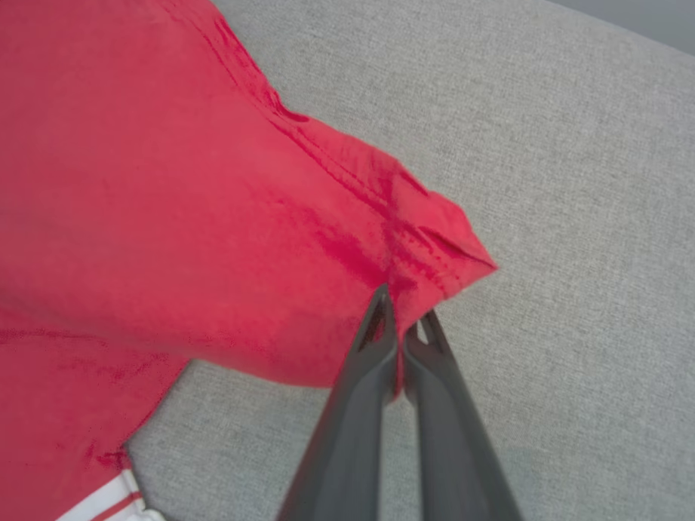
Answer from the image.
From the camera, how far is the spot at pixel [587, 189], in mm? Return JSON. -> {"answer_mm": 198}
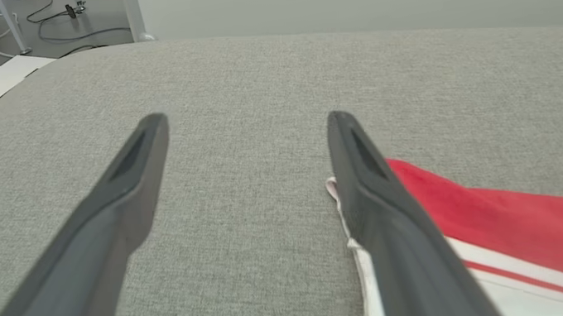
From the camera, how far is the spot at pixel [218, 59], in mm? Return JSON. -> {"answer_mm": 383}
